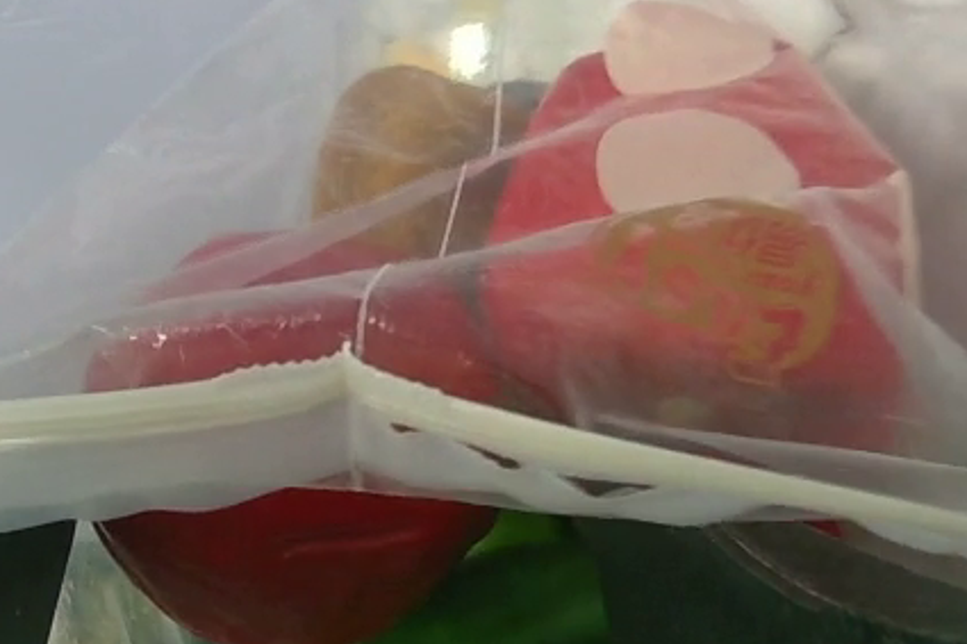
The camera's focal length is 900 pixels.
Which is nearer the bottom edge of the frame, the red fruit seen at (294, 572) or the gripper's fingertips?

The red fruit seen at (294, 572)

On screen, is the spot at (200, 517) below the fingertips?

Yes

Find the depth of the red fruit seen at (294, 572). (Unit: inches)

Around 4.6 in

